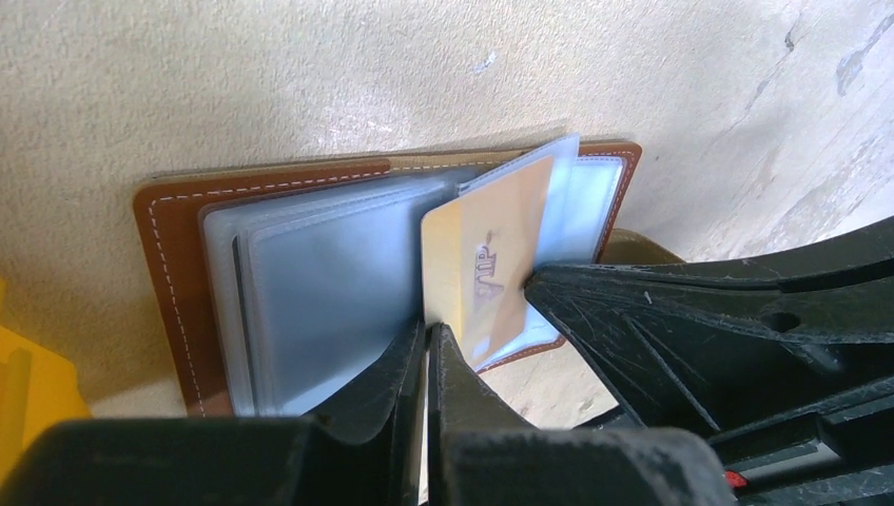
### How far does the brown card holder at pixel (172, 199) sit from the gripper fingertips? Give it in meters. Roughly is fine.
0.08

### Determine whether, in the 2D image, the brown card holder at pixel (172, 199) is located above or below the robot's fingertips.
above

